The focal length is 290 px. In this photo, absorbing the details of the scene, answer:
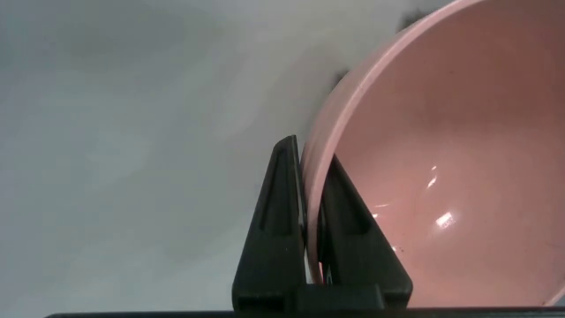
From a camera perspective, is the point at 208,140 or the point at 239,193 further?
the point at 239,193

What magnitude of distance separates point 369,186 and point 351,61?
0.081m

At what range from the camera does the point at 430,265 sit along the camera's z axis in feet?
0.480

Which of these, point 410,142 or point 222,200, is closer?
point 410,142

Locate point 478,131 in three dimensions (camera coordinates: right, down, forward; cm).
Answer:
(10.1, -1.7, 14.4)

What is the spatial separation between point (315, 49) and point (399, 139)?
0.211ft

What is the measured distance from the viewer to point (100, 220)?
0.505 feet

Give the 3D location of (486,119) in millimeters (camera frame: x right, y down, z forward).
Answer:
(103, -22, 140)

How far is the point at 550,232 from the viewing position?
13.3cm

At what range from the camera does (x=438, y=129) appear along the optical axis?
0.146 m

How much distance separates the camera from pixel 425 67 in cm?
12.2

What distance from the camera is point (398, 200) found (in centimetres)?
15.2

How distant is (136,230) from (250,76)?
116mm

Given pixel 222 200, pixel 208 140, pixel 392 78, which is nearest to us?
pixel 392 78

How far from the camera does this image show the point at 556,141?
0.130 metres

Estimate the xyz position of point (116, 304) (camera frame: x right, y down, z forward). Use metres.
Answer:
(-0.126, 0.108, 0.221)

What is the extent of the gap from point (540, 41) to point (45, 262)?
25.2 cm

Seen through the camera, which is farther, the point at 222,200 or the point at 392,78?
the point at 222,200

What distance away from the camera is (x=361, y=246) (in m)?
0.074

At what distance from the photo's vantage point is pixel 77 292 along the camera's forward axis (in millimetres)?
186

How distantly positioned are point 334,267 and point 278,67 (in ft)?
0.354

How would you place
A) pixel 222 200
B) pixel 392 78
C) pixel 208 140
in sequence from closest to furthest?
pixel 392 78 → pixel 208 140 → pixel 222 200

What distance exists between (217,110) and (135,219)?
8.3cm
